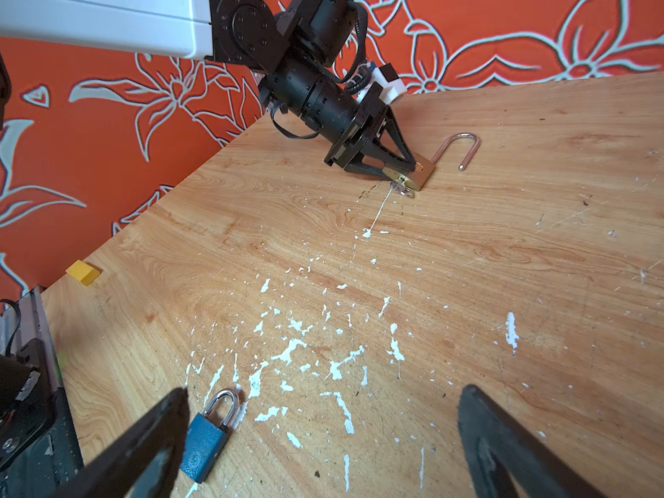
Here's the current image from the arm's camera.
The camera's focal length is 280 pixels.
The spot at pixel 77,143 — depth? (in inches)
It's roughly 22.3 in from the lens.
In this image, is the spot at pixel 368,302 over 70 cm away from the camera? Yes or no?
no
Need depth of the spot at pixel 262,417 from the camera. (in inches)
Around 9.6 in.
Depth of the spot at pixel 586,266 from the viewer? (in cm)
About 23.7 cm.
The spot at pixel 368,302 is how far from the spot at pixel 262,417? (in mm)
135 mm
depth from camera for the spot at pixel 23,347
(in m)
That's 0.422 m.
